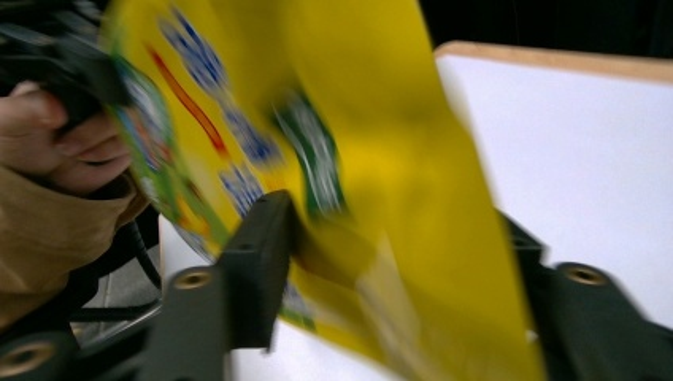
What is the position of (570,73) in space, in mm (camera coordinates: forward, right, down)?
(390, 267, -133)

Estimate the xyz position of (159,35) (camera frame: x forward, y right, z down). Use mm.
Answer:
(131, -68, -59)

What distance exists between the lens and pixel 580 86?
364 mm

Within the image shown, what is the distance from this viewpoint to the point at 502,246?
0.191 feet

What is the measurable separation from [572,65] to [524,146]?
0.628 ft

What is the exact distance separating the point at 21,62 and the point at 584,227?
1.130ft

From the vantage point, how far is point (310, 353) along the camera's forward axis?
23.9 cm

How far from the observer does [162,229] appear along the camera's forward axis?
44.3 cm

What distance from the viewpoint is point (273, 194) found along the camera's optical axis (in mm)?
107

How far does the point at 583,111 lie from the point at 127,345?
0.400 m

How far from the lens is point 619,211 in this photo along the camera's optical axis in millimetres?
239

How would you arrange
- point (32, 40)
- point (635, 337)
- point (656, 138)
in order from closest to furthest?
point (635, 337) → point (32, 40) → point (656, 138)

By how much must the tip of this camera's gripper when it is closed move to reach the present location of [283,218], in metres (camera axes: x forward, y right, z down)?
(-0.020, -0.023, 0.001)

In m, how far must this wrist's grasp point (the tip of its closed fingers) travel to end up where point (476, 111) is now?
0.337

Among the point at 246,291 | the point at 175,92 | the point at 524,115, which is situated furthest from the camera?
the point at 524,115

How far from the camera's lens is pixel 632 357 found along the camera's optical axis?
5.0cm

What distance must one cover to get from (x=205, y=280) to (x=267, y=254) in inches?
0.54

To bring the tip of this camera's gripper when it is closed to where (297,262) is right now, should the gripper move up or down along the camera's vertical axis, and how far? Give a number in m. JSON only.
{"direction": "down", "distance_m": 0.018}

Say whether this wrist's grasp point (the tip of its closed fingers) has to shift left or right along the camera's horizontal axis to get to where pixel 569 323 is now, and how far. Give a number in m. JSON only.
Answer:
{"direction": "right", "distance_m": 0.032}

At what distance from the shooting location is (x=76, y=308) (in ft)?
1.265

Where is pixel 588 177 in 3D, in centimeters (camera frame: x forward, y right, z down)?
(27.1, 19.9, -1.1)

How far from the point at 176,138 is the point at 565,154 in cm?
30.5

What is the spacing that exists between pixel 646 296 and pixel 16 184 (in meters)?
0.409

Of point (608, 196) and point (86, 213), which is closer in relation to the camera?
point (608, 196)

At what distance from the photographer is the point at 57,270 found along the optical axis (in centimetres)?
30.6

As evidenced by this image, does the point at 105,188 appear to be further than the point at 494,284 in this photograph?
Yes

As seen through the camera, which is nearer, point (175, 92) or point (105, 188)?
point (175, 92)
